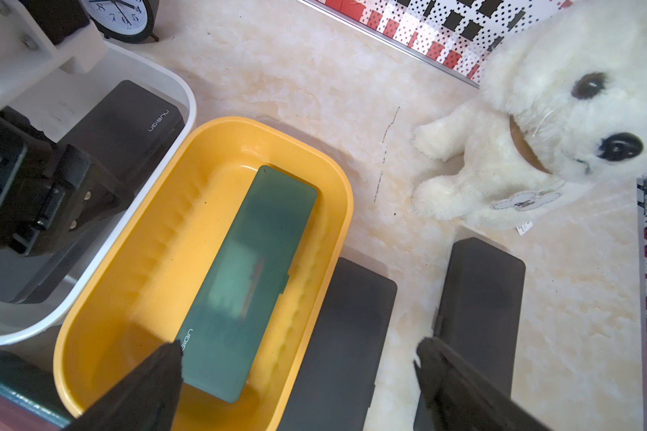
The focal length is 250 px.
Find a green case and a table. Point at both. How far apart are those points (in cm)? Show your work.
Green case: at (255, 277), depth ≈ 23.7 cm
Table: at (325, 74), depth ≈ 36.1 cm
Offset across the image ≈ 25.5 cm
Depth offset = 36.1 − 23.7 = 12.4 cm
Total distance = √(offset across the image² + depth offset²) = √(25.5² + 12.4²) = 28.4 cm
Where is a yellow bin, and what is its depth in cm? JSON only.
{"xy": [137, 277], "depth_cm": 22.7}
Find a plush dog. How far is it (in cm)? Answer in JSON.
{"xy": [540, 132], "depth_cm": 18.4}
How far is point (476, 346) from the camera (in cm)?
24.7
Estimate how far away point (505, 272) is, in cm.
27.5
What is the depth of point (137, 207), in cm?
20.5
